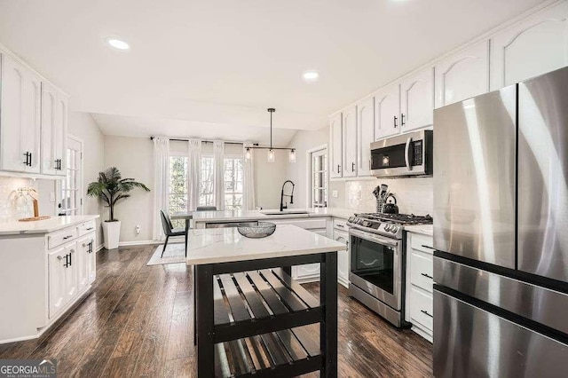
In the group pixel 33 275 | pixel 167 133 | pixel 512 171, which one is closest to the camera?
pixel 512 171

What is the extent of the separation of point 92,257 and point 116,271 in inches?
28.9

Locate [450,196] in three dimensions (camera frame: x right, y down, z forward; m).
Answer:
(1.07, 0.05, 1.71)

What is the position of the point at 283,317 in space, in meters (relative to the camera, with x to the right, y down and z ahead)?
(0.00, 0.74, 1.52)

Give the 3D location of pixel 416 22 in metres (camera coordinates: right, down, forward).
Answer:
(0.94, -1.19, 1.89)

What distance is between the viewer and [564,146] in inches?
46.9

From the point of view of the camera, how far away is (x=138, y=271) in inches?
160

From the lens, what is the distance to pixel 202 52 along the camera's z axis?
2.30 metres

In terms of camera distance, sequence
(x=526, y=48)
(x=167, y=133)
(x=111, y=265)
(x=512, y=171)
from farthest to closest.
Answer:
(x=167, y=133) → (x=111, y=265) → (x=526, y=48) → (x=512, y=171)

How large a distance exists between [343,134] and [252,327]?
301 centimetres

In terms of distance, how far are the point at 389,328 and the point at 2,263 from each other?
10.9 ft

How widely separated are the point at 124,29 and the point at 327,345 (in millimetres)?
2597

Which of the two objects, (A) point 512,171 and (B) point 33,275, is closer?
(A) point 512,171

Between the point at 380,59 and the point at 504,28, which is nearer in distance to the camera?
the point at 504,28

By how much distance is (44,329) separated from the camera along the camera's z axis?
232 centimetres

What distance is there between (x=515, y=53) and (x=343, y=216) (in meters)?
2.15

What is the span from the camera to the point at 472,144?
62.3 inches

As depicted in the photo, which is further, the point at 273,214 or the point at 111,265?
the point at 111,265

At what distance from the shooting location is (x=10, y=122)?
233cm

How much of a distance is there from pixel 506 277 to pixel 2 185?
428cm

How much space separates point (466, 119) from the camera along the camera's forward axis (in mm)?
1617

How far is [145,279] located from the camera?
3744 mm

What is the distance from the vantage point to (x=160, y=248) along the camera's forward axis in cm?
567
